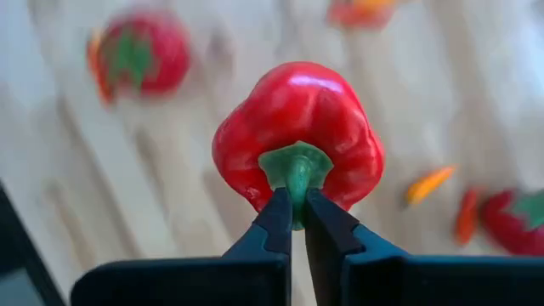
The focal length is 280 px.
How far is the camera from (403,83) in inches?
10.49

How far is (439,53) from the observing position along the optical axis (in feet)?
0.865

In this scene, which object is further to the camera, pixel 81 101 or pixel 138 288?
pixel 81 101

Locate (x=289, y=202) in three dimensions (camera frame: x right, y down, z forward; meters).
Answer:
(0.004, 0.015, 0.088)

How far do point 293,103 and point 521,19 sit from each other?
0.293 meters

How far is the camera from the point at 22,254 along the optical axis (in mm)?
274

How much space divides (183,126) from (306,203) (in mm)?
208

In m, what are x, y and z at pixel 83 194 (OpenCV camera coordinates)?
(-0.193, 0.040, 0.272)

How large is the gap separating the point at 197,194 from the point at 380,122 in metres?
0.194

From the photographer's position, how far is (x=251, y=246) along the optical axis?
62 millimetres

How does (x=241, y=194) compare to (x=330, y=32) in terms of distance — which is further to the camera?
(x=330, y=32)

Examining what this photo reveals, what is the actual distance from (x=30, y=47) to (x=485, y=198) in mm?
469

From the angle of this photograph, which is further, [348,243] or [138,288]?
[348,243]

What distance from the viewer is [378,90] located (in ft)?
0.875

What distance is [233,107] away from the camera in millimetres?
267

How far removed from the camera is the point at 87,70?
26.0cm

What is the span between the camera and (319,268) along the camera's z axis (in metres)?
0.078

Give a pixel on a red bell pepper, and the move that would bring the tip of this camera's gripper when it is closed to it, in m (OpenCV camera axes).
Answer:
[297,127], offset (-0.002, -0.029, 0.005)
